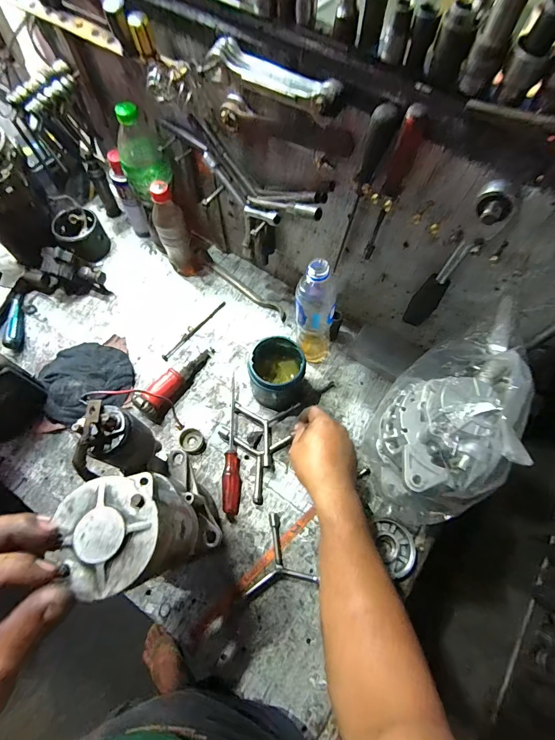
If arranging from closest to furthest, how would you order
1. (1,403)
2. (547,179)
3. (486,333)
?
(547,179), (486,333), (1,403)

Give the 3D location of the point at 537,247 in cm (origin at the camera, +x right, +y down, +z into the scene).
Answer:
(27.3, -12.9, 37.9)

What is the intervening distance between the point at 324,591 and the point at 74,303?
66.8cm

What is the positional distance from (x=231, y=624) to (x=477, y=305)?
0.551 metres

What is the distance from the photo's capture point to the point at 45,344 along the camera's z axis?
67.7 cm

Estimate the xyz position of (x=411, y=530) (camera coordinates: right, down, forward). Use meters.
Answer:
(0.208, 0.249, 0.561)

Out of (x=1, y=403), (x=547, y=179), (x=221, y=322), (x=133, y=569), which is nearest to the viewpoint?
(x=133, y=569)

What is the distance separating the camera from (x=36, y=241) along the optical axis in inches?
27.98

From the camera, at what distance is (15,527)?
23.6 centimetres

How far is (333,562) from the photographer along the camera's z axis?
403 mm

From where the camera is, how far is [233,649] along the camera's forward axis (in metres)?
0.489

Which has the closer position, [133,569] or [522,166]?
[133,569]

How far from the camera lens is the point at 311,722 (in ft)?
1.511

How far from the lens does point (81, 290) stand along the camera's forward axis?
713mm

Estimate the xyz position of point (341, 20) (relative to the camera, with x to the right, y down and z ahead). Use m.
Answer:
(0.058, -0.319, 0.329)

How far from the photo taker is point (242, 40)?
0.400 meters

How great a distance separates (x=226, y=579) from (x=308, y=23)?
2.190 ft

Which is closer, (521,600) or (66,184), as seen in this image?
(66,184)

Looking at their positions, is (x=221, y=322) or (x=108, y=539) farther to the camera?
(x=221, y=322)

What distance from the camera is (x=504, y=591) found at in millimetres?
1317

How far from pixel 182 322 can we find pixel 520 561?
1.495 metres

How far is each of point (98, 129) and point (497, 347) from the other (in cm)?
75.3

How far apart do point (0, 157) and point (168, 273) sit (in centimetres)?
30.6
